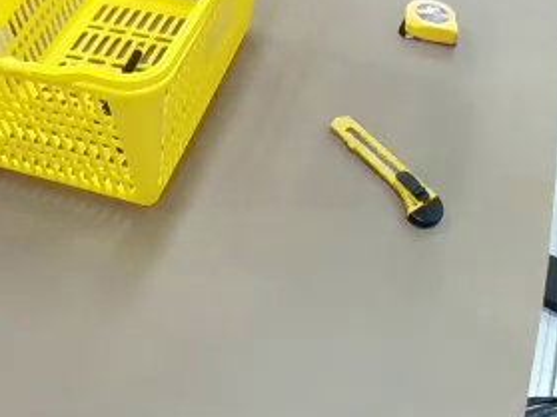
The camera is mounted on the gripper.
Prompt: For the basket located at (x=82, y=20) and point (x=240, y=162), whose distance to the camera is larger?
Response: the basket located at (x=82, y=20)

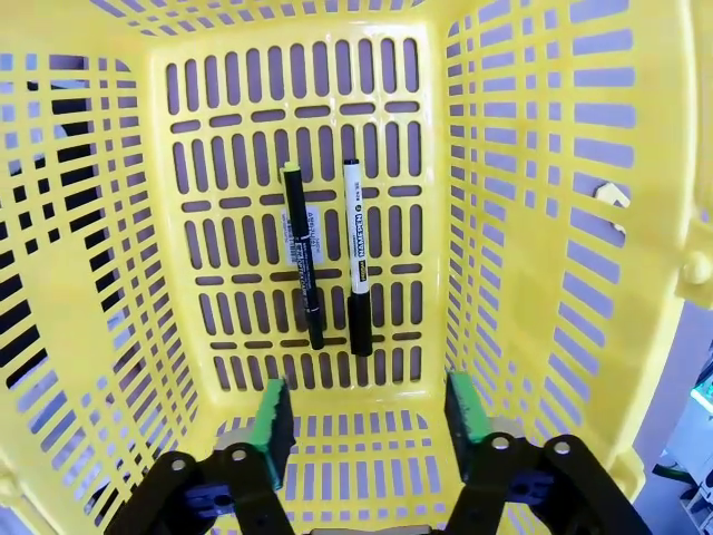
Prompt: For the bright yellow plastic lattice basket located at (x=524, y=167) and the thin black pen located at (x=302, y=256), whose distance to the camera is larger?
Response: the thin black pen

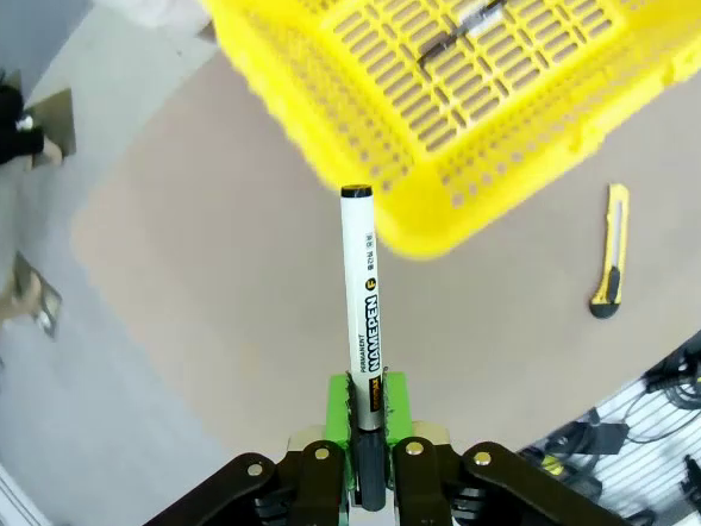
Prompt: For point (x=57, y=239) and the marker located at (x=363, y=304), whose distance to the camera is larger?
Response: point (x=57, y=239)

